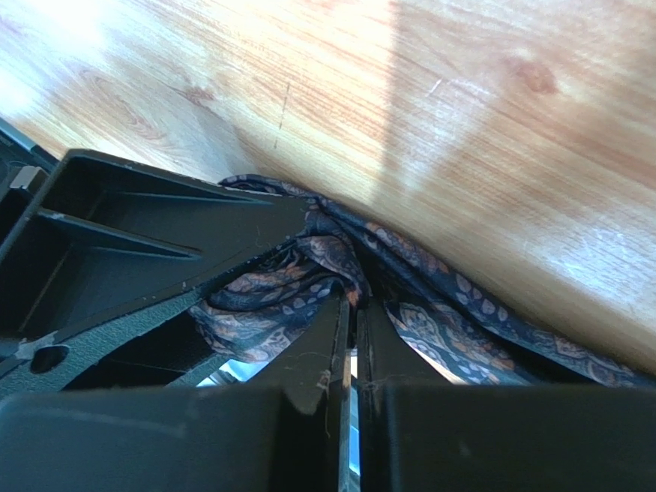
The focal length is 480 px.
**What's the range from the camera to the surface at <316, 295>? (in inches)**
5.5 inches

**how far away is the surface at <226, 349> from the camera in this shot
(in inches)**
6.2 inches

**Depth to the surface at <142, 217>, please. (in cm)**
15.3 centimetres

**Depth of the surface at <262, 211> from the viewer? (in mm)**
146 millimetres

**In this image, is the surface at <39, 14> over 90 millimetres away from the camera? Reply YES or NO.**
YES

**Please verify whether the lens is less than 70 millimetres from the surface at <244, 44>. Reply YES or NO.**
NO

